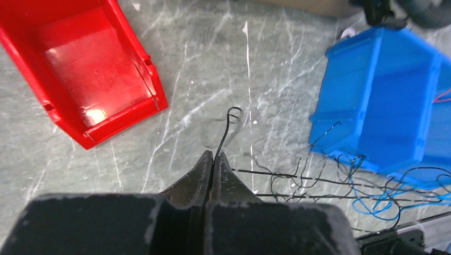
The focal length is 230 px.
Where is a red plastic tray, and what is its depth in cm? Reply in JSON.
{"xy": [71, 43], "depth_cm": 30.5}
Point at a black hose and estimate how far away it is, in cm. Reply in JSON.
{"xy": [431, 16], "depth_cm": 52.5}
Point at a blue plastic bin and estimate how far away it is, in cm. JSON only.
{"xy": [387, 76], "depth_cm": 47.3}
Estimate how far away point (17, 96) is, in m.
0.288
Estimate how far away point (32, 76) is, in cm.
22.8
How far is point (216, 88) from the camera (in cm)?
38.0
